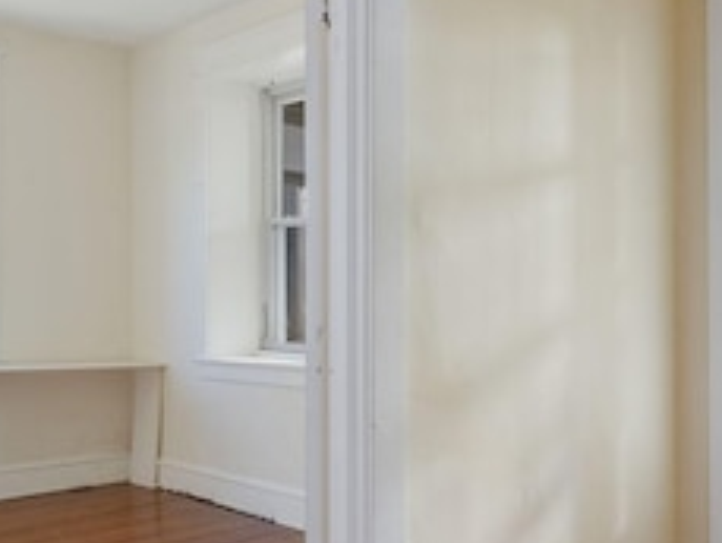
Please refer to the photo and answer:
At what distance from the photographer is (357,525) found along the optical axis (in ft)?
6.94

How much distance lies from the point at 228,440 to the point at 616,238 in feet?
10.0

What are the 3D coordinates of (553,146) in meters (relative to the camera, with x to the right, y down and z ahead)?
(0.58, -0.37, 2.59)

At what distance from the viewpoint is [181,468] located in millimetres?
5567

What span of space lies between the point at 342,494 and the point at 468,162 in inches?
36.0

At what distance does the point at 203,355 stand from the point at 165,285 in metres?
0.60

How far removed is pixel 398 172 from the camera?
221 cm

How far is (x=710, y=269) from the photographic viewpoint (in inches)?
112

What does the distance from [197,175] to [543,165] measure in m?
3.19

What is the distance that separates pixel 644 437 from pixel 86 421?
13.2 feet

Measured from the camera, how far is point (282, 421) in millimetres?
4826

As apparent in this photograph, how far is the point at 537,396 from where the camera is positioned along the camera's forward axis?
2512 millimetres

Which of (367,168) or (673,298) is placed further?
(673,298)

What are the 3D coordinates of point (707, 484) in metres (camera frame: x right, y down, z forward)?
(1.20, 0.73, 2.86)

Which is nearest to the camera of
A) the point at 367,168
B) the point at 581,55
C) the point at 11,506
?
the point at 367,168

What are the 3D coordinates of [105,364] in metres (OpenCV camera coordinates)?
(-1.41, 0.55, 5.50)

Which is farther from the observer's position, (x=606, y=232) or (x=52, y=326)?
(x=52, y=326)

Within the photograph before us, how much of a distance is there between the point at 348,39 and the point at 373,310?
64 cm

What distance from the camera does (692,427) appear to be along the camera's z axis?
9.58ft

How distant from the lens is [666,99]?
2975mm

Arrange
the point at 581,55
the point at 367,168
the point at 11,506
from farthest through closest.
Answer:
the point at 11,506
the point at 581,55
the point at 367,168

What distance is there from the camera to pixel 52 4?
528 centimetres

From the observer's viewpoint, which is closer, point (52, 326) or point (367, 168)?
point (367, 168)
